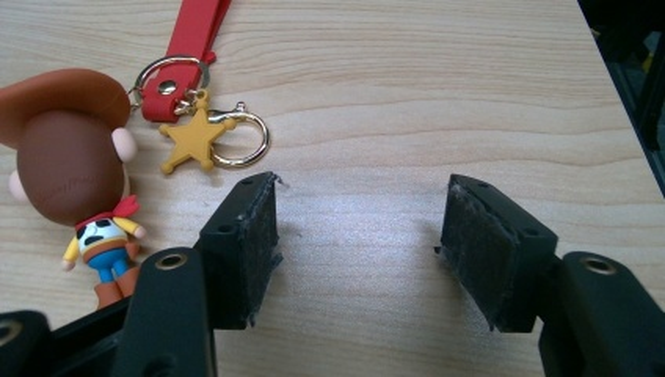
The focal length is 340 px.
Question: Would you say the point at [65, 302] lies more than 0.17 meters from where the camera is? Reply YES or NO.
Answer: NO.

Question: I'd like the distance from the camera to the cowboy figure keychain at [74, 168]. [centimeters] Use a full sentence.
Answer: Along the camera's viewing axis, the cowboy figure keychain at [74, 168] is 9.3 centimeters out.

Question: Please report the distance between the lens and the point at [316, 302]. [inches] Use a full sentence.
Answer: Along the camera's viewing axis, the point at [316, 302] is 3.9 inches out.

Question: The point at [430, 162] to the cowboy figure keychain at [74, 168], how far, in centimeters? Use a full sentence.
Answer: A straight line from the point at [430, 162] to the cowboy figure keychain at [74, 168] would be 11.1 centimeters long.

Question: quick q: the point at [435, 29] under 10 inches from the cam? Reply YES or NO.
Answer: YES.

